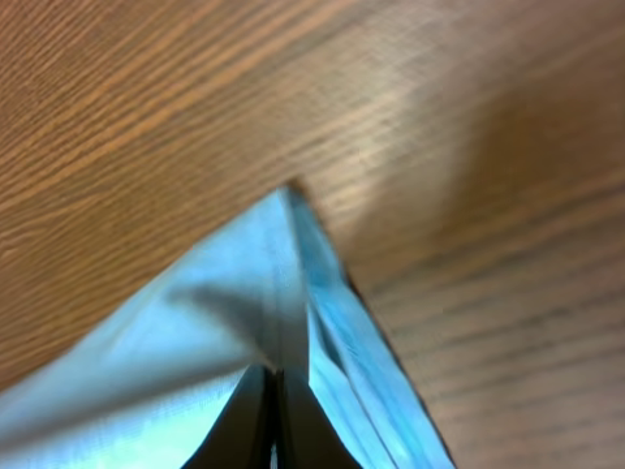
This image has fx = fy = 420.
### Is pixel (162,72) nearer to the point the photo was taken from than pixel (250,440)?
No

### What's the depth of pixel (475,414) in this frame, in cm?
16.6

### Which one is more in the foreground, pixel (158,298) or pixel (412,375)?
pixel (412,375)

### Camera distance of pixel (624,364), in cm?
14.6

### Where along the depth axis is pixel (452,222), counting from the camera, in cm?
14.9

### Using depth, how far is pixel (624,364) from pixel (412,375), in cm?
6.7

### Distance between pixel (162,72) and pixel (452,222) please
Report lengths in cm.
12.5

